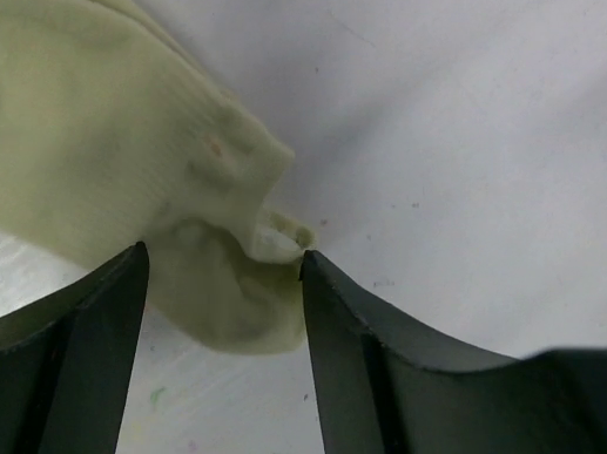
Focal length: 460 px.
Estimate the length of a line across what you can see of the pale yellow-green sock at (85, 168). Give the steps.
Real size: about 7.7 cm
Endpoints: (43, 246), (161, 29)
Size in the image = sqrt((161 - 43)^2 + (246 - 29)^2) = 247 px
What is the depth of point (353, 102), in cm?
16.5
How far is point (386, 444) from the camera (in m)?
0.063
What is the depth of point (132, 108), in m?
0.136
